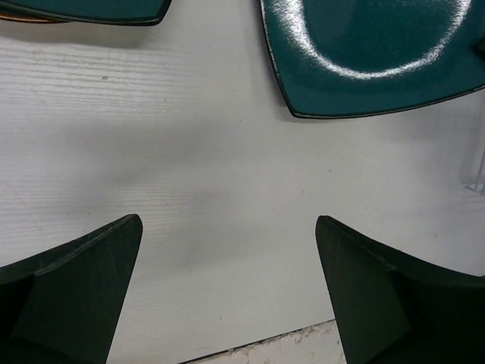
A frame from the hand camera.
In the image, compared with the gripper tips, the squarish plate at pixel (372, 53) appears higher.
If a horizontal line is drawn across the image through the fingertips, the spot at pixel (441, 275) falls below it.
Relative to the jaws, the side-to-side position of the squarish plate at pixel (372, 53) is 12.2 cm to the right.
